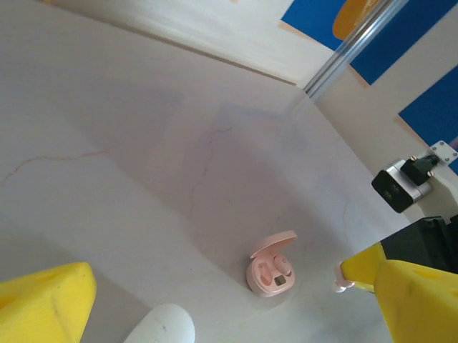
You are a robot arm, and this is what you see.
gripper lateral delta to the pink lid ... right 3.8 centimeters
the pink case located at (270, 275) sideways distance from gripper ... right 3.9 centimeters
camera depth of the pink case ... 28.3 centimeters
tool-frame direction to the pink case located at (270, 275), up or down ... down
